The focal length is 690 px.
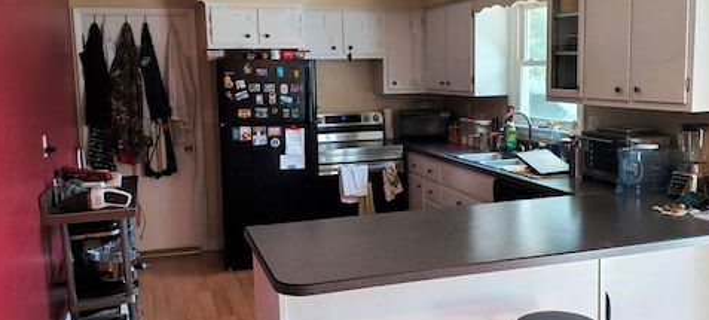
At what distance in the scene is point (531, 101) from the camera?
16.2 ft

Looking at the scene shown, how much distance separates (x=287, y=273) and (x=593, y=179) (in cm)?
217

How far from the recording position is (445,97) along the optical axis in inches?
240

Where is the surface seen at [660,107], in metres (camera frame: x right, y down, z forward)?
(1.41, -0.24, 3.10)

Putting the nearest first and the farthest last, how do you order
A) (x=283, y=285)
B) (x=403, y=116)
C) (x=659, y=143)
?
(x=283, y=285) < (x=659, y=143) < (x=403, y=116)

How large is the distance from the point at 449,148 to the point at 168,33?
2391 mm

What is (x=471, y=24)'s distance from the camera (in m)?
4.95

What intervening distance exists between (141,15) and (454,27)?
2422 mm

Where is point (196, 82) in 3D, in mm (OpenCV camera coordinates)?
(-1269, -625, 5671)

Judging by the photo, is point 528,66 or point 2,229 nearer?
point 2,229

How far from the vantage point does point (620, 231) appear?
2533 millimetres

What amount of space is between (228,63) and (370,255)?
3.07 m

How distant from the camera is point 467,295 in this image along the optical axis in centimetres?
237

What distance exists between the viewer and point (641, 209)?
291 cm

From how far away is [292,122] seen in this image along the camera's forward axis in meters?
5.18

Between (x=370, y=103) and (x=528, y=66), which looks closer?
(x=528, y=66)

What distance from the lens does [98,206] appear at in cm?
345

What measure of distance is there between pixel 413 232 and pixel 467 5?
290 cm

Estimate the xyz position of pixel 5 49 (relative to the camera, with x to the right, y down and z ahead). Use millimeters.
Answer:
(-1414, -446, 2894)

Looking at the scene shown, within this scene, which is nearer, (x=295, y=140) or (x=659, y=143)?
(x=659, y=143)

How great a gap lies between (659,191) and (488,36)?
205 cm

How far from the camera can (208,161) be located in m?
5.79

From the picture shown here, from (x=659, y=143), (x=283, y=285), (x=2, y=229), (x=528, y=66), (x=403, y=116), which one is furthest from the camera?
(x=403, y=116)
